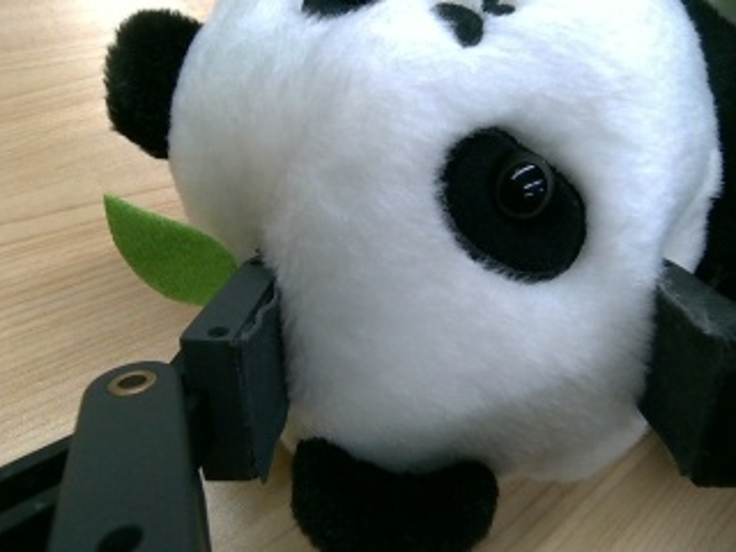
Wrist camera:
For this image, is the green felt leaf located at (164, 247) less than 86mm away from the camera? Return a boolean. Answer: False
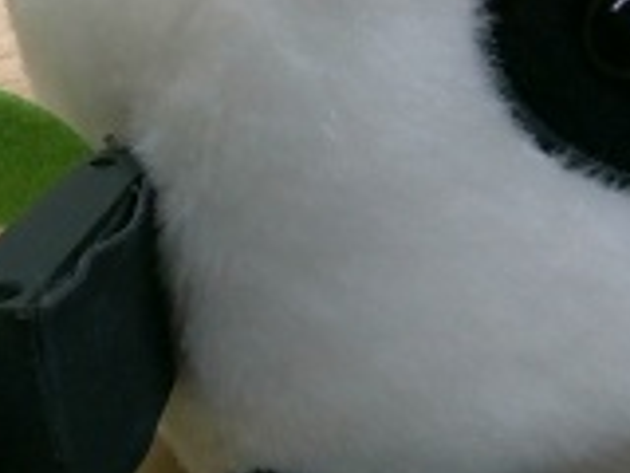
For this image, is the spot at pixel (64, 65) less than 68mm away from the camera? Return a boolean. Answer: False
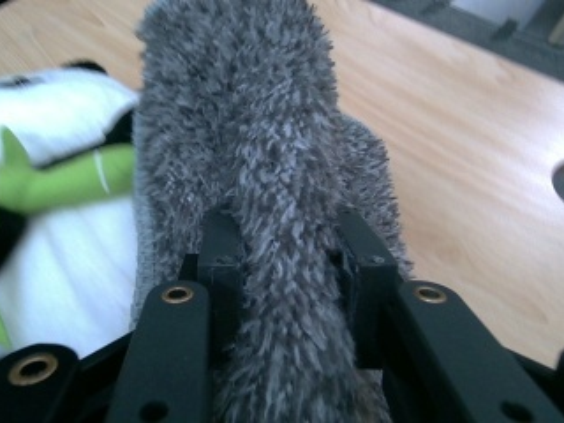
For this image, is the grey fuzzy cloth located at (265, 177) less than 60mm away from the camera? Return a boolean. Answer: False
